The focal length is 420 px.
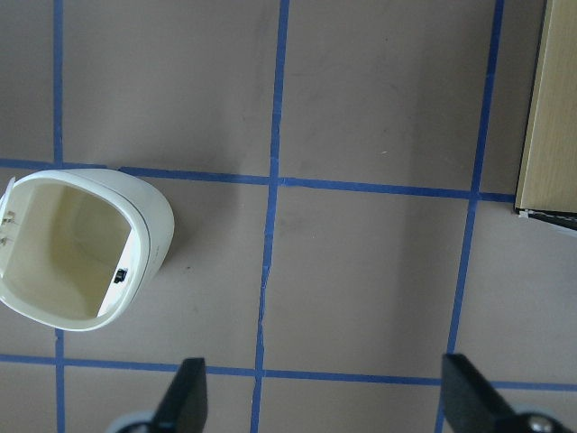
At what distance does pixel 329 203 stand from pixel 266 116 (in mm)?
123

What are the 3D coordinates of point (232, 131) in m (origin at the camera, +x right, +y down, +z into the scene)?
(-0.070, -0.093, 0.470)

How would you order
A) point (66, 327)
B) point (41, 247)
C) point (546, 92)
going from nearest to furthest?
1. point (66, 327)
2. point (41, 247)
3. point (546, 92)

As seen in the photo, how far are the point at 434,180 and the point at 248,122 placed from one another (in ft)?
0.739

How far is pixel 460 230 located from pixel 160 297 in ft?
1.205

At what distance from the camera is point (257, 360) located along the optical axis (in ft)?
1.701

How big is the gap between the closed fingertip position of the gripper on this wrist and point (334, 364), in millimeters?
387

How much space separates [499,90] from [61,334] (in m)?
0.590

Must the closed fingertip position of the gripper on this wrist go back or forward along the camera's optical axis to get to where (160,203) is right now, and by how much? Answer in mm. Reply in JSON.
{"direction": "forward", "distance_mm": 276}

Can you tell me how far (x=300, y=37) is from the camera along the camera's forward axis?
1.493 feet

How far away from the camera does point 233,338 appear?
1.682 feet

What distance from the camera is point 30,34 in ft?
1.455

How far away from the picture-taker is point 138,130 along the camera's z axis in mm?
466

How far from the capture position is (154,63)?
1.492 feet

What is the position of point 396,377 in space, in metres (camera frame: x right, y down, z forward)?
(0.130, 0.208, 0.528)

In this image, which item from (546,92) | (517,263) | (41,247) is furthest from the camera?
(517,263)

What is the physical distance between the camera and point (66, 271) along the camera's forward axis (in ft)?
1.461

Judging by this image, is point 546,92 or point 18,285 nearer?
point 18,285

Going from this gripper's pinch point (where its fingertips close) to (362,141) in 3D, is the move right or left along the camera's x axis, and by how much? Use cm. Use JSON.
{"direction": "right", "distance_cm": 6.8}

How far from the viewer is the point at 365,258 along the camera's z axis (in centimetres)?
50.0

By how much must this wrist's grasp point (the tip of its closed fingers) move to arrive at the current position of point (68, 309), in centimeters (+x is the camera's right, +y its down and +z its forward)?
(-21.7, 2.8, 22.2)

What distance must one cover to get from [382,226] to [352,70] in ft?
0.596

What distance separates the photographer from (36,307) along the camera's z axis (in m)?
0.358

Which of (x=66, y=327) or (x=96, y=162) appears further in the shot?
(x=96, y=162)

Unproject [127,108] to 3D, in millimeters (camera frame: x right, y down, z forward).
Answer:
(-185, -117, 462)

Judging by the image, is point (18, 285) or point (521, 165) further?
point (521, 165)

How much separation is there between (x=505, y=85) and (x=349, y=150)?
0.624ft
